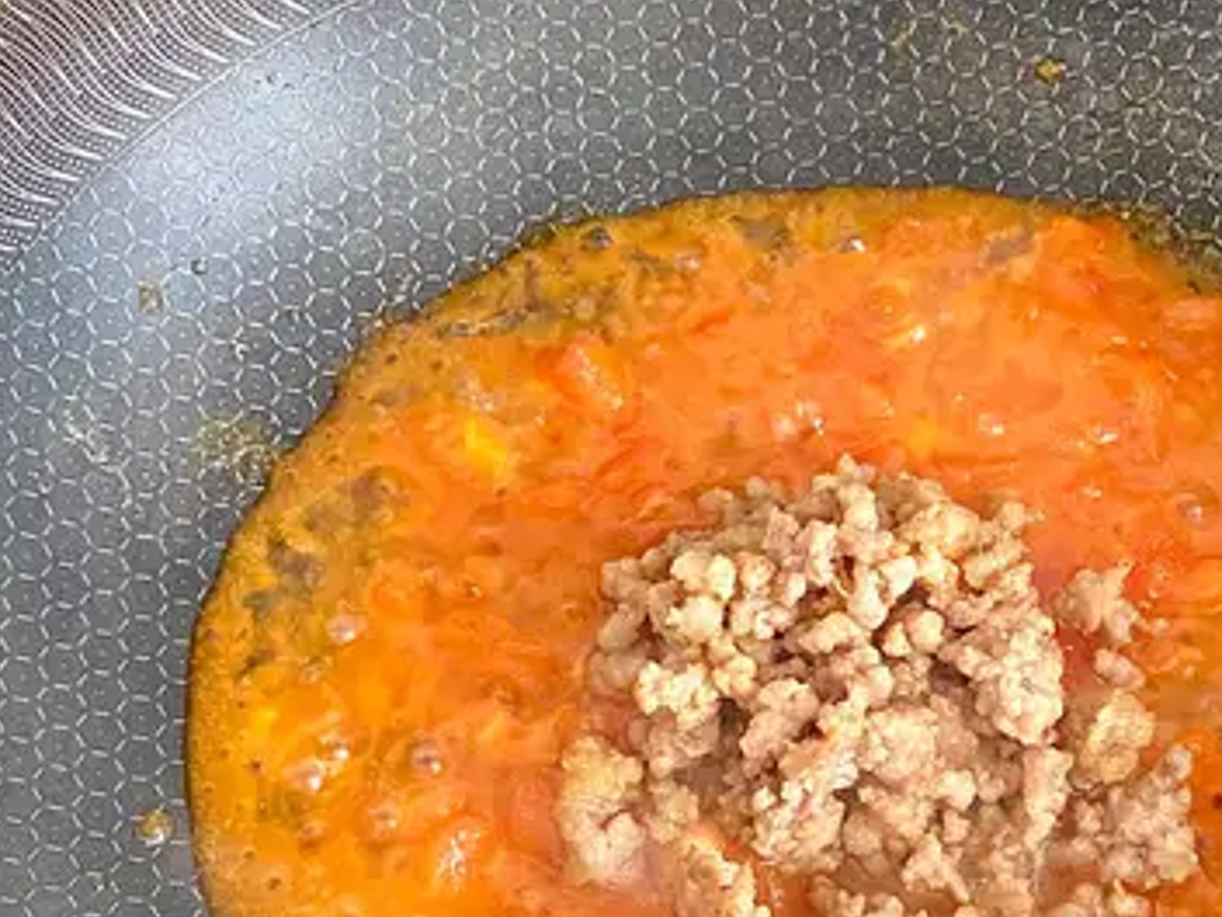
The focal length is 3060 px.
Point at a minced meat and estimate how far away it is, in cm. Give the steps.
Position in the image: (866, 762)
Edges: (560, 783), (1178, 748)
Apparent span = sqrt((1178 - 560)**2 + (783 - 748)**2) = 619 px
True span ~ 9.2 cm
Depth = focal length * true span / apparent span = 3060 * 9.2 / 619 = 45.5 cm
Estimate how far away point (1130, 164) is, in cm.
48.0
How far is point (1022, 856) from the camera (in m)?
0.453
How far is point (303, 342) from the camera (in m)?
0.482
